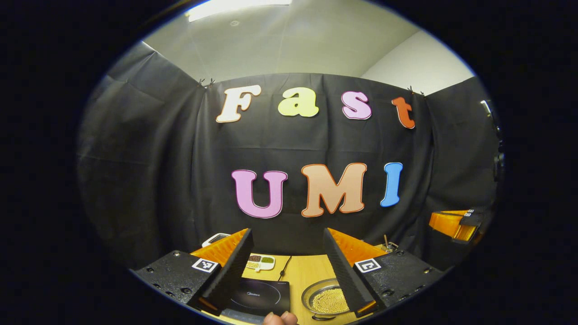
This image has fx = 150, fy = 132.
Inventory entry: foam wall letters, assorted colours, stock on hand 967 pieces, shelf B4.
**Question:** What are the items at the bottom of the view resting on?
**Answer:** A light wooden table.

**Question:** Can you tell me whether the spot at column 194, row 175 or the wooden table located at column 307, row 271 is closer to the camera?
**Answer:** The wooden table located at column 307, row 271 is closer to the camera.

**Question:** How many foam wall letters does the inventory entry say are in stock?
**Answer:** The entry lists 967 pieces in stock.

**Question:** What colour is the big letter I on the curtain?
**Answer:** The letter I is blue.

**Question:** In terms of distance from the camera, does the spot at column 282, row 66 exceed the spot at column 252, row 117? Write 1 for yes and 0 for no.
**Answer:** 1

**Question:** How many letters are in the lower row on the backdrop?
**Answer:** Three letters.

